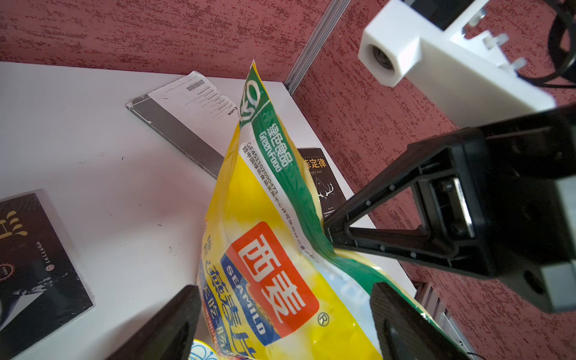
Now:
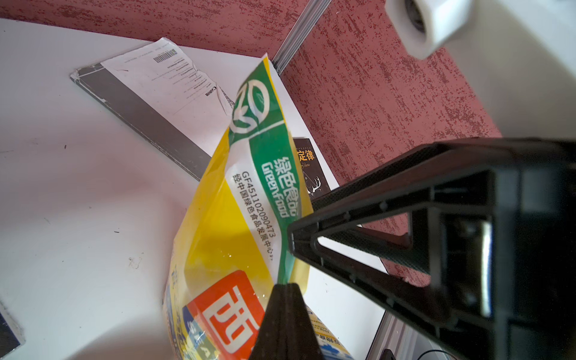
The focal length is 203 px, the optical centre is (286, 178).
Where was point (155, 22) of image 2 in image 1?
[187, 60]
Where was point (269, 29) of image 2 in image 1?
[280, 57]
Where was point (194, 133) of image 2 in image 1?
[218, 145]
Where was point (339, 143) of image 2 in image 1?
[350, 151]
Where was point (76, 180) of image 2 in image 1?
[130, 183]
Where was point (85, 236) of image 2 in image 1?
[136, 227]
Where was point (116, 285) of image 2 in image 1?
[159, 267]
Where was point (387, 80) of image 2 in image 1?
[390, 89]
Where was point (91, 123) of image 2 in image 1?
[140, 140]
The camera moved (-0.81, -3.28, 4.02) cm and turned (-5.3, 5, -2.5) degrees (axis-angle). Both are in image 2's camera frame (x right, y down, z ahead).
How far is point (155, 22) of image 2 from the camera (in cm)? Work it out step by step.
Same point in image 1: (187, 60)
Lens distortion: small, but non-square pixels can throw off triangulation
Depth ≈ 38.3 cm
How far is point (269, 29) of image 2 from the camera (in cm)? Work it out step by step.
Same point in image 1: (280, 57)
Lens distortion: small, but non-square pixels can throw off triangulation
Depth ≈ 54.2 cm
